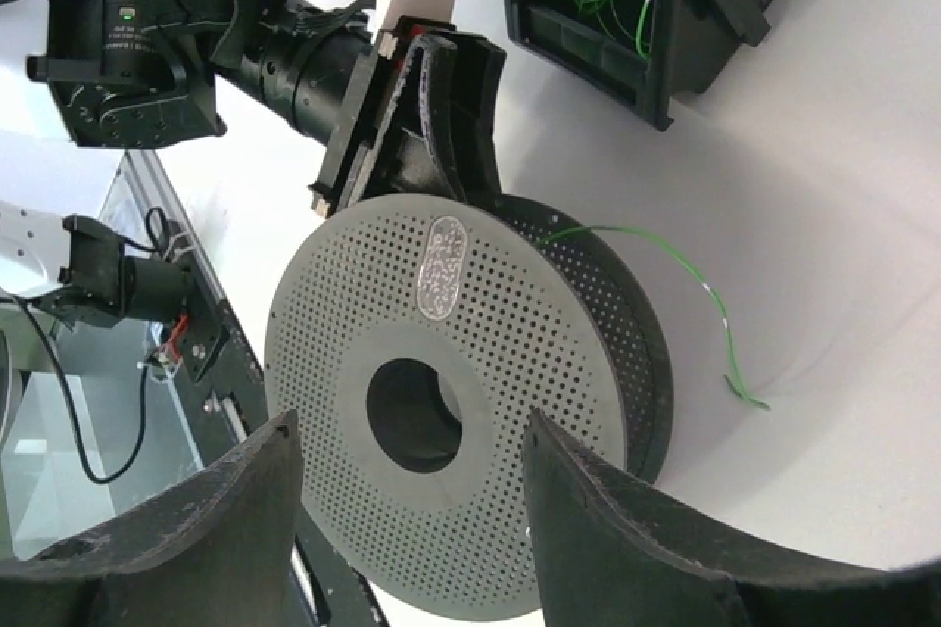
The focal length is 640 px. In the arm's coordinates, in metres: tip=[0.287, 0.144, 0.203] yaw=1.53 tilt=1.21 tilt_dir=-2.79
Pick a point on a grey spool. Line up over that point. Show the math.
Grey spool: at (411, 479)
Where the gripper would land: (632, 433)
Error right in the image ≈ -0.111 m
Error up in the image ≈ -0.020 m
Image right, in the arm's axes = (cos(yaw), sin(yaw)) = (cos(1.53), sin(1.53)) = (0.041, 0.999)
Image up, in the arm's axes = (-sin(yaw), cos(yaw)) = (-0.999, 0.041)
Move = error right × image right + error up × image up = -0.111 × (0.041, 0.999) + (-0.020) × (-0.999, 0.041) = (0.015, -0.112) m
Goal = tip + move = (0.287, 0.144) + (0.015, -0.112) = (0.302, 0.032) m
Distance to move = √(0.015² + (-0.112)²) = 0.113 m
Lined up to begin with (within 0.02 m)? 0.113 ≥ 0.02, so no
